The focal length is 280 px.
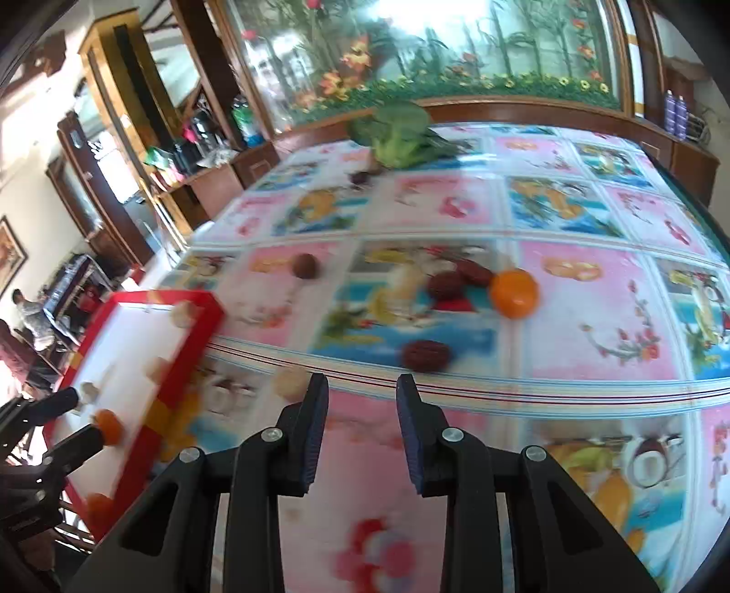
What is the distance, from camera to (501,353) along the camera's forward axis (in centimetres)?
15.1

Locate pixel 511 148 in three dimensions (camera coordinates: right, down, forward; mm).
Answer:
(234, -251, 340)

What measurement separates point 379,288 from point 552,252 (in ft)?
0.488

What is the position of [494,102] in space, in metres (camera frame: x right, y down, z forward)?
(0.539, -0.837, 0.815)

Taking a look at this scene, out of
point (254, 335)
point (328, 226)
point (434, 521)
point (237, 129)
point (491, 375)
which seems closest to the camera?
point (434, 521)

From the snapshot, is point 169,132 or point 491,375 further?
point 169,132

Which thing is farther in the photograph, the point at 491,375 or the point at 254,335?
the point at 254,335

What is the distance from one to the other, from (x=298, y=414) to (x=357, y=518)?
0.076 metres

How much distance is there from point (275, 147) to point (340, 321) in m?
1.430

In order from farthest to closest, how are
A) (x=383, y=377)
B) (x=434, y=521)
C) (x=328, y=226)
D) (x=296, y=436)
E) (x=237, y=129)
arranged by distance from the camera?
(x=237, y=129) > (x=328, y=226) > (x=383, y=377) > (x=434, y=521) > (x=296, y=436)

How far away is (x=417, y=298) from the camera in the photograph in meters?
0.199

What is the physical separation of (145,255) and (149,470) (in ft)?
12.631

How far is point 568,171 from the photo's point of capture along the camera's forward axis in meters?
0.269

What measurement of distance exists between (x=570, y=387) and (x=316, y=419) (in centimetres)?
13.7

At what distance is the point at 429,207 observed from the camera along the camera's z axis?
0.278 m

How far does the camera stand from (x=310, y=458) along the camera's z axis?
0.240ft

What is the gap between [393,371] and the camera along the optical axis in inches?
6.51

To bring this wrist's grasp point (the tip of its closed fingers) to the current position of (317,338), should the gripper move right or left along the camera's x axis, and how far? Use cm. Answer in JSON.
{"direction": "left", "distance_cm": 3.3}

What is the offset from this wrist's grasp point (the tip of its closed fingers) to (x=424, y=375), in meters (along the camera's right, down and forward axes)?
(0.035, 0.002, 0.028)

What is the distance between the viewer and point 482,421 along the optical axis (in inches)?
5.07

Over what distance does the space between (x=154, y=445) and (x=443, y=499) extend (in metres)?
0.208

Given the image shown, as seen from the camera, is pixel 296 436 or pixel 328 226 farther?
pixel 328 226

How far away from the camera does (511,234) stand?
0.216m

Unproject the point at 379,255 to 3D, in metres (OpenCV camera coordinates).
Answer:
(0.016, -0.046, 0.243)

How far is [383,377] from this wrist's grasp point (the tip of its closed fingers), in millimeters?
38

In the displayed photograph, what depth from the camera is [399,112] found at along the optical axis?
0.320 meters

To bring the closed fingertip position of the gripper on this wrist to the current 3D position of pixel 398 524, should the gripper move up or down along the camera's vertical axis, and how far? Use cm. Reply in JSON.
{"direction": "down", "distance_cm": 6.7}
